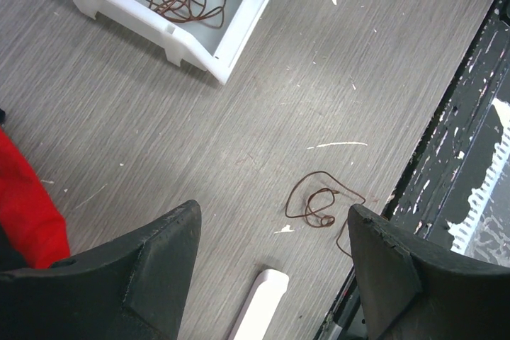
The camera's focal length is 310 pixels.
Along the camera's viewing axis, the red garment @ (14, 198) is 27.3 cm out.
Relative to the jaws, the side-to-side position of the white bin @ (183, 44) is 7.5 cm left.
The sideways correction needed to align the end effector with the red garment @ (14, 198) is 23.5 cm left.
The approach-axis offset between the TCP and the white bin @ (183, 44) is 16.0 cm.
